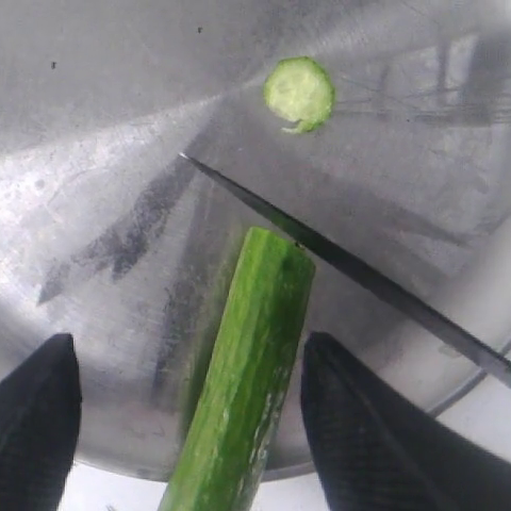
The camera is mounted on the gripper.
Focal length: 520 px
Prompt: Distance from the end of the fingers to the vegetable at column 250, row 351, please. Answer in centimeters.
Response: 2.3cm.

